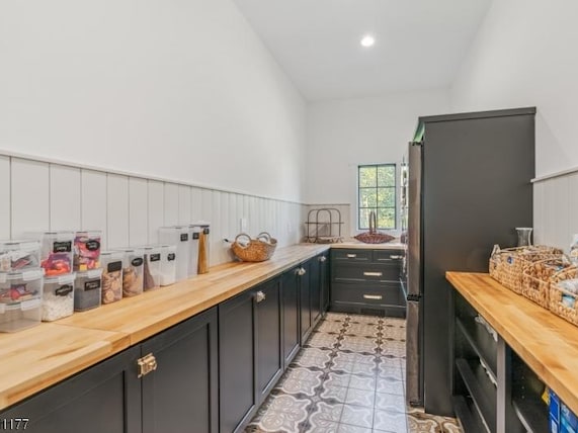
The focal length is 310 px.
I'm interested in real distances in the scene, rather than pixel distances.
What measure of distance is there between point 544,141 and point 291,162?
288 cm

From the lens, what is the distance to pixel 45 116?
4.02 feet

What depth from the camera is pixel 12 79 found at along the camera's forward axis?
112 centimetres

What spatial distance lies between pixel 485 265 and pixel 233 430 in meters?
1.66

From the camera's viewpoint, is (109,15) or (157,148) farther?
(157,148)

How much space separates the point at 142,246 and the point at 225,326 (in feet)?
1.91

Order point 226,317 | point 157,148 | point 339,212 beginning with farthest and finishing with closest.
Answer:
point 339,212 > point 157,148 > point 226,317

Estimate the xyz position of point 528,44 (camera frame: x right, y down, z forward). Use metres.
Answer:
(1.50, -1.07, 1.90)

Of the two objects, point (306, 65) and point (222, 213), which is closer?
point (222, 213)

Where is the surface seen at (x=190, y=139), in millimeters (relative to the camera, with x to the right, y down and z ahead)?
(-643, -509, 2088)

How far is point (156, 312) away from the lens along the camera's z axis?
1.13 meters

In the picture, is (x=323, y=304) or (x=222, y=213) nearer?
(x=222, y=213)

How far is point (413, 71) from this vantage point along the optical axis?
3.81 m

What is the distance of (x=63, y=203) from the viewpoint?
1277 millimetres

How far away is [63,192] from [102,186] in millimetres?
181

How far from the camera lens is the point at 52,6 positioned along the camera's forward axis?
48.9 inches

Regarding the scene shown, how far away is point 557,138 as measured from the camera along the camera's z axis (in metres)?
1.54

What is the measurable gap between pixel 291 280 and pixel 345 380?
827mm

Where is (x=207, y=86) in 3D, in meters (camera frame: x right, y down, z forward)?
(-0.58, -0.93, 2.27)

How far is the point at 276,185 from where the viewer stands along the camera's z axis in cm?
368

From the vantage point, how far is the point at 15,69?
1129mm

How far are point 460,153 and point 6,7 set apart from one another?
7.12ft

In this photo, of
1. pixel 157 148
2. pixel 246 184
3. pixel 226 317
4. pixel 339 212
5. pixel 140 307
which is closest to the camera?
pixel 140 307
